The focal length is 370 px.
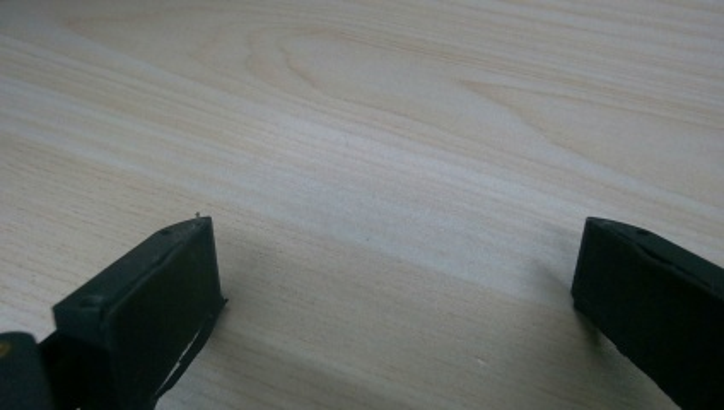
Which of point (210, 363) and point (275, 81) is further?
point (275, 81)

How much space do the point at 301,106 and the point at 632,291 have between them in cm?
10.4

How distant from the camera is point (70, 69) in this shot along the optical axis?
5.34 inches

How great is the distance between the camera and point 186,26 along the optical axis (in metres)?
0.15

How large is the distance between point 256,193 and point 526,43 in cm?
11.4

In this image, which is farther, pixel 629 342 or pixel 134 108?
pixel 134 108

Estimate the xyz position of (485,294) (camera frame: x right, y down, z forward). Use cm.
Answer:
(3.2, 2.3, 9.6)

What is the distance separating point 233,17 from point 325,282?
11.5 cm

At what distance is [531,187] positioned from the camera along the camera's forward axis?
0.11m

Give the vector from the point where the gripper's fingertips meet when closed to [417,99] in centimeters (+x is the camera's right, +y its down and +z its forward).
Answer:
(1.0, -4.3, 1.5)

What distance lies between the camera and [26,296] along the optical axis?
97mm

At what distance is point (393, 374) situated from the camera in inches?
3.46

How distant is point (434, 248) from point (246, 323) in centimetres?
5.3

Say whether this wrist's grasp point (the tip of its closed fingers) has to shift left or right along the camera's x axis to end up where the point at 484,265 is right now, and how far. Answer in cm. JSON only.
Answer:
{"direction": "right", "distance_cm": 2.4}

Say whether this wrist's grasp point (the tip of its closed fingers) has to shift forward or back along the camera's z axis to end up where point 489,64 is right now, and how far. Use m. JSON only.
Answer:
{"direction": "forward", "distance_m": 0.023}

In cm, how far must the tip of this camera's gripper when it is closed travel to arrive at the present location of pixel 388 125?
3.4

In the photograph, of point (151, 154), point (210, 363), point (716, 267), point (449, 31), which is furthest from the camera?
point (449, 31)

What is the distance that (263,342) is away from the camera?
0.09m

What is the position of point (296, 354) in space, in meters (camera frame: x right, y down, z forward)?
(-0.016, 0.037, 0.090)

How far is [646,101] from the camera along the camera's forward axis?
0.414 feet

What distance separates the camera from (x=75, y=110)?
127mm

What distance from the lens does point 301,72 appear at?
0.438 feet

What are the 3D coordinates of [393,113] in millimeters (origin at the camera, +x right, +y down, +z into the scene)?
(11, -31, 125)

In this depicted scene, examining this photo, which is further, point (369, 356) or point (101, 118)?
point (101, 118)

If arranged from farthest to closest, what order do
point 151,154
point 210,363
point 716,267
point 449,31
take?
point 449,31 → point 151,154 → point 210,363 → point 716,267

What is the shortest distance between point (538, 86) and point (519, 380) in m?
0.10

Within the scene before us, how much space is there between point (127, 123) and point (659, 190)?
0.557 feet
